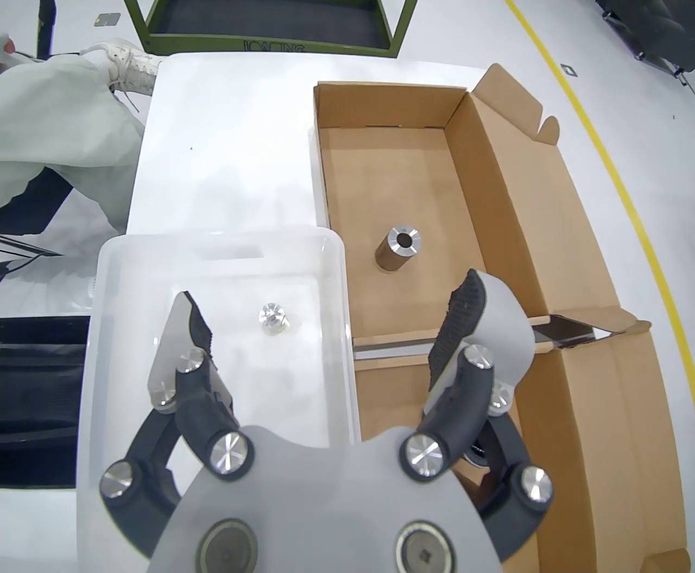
<question>Could you estimate how far the silver sleeve seen at [398, 248] is from the camera?
A) 28 centimeters B) 67 centimeters C) 43 centimeters</question>
<answer>A</answer>
<question>Could you estimate how far the bin seen at [217, 241] is from the camera?
A) 15 centimeters B) 22 centimeters</question>
<answer>B</answer>
<question>Could you estimate how far the white counter seen at [217, 135] is from the camera?
A) 309 centimeters B) 73 centimeters C) 150 centimeters D) 36 centimeters</question>
<answer>D</answer>
<question>Could you estimate how far the spot at pixel [295, 427] is from the camera?
A) 26 centimeters B) 6 centimeters C) 12 centimeters</question>
<answer>A</answer>
<question>Could you estimate how far the spot at pixel [95, 331] is from the camera?
A) 12 centimeters B) 8 centimeters C) 19 centimeters D) 5 centimeters</question>
<answer>C</answer>
<question>Could you estimate how far the spot at pixel [320, 313] is from the camera?
A) 30 centimeters B) 16 centimeters</question>
<answer>A</answer>
<question>Could you work out the distance between the bin seen at [217, 241] and the white counter seen at [217, 135]?
A) 98 centimeters B) 46 centimeters C) 22 centimeters</question>
<answer>C</answer>
